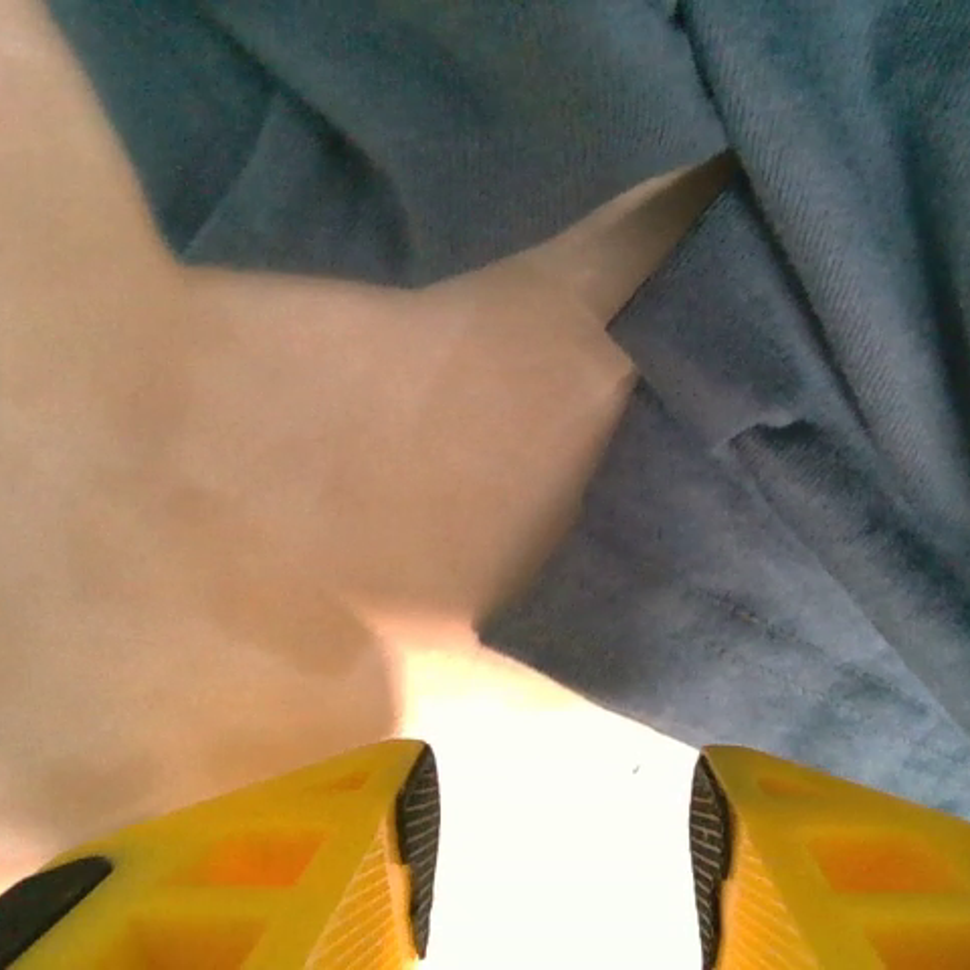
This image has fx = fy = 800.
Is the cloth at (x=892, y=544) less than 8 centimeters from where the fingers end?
yes
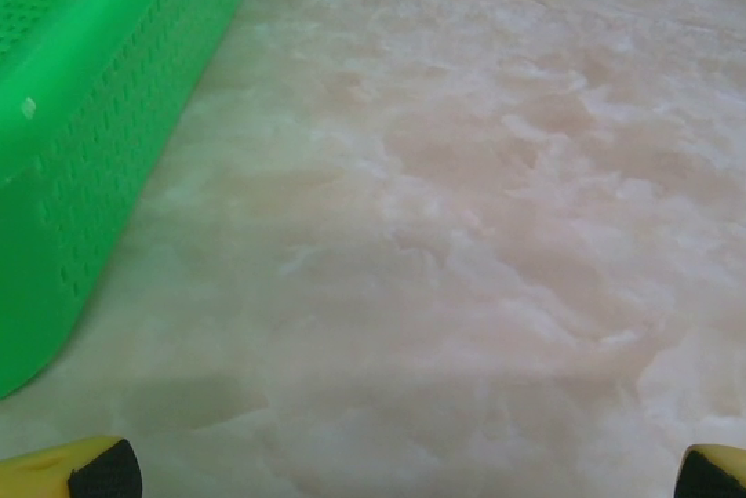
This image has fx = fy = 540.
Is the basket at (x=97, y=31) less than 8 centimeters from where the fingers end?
no
